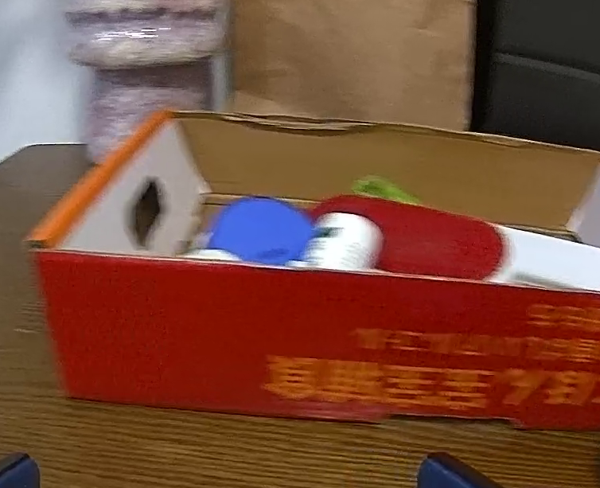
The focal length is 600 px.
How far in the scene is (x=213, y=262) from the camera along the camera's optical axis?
197mm

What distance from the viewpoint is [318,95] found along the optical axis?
488 millimetres

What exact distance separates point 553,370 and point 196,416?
0.142m

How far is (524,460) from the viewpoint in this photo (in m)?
0.214

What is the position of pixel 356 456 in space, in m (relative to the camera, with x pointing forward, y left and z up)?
(0.212, -0.022, -0.079)

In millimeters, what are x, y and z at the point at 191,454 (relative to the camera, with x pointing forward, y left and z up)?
(207, 39, -77)

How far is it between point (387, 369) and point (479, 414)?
47 mm

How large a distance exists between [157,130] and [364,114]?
189mm

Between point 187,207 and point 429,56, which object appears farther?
point 429,56

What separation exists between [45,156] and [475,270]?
42.3 centimetres

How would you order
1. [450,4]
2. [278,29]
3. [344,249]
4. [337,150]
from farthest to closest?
[278,29]
[450,4]
[337,150]
[344,249]

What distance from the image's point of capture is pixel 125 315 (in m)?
0.205

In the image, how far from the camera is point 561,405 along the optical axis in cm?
22.2

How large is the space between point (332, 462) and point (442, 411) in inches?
1.94

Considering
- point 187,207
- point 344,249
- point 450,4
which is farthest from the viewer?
point 450,4

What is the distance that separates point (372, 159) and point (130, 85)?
203 mm

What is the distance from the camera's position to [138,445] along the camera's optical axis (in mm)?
208

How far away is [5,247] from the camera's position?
349 millimetres

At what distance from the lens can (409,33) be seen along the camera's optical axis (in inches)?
17.94

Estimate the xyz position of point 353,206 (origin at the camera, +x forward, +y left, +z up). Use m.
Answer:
(0.324, -0.029, 0.021)

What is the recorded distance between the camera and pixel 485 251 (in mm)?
272

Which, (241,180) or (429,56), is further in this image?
(429,56)

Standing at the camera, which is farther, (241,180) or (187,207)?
(241,180)
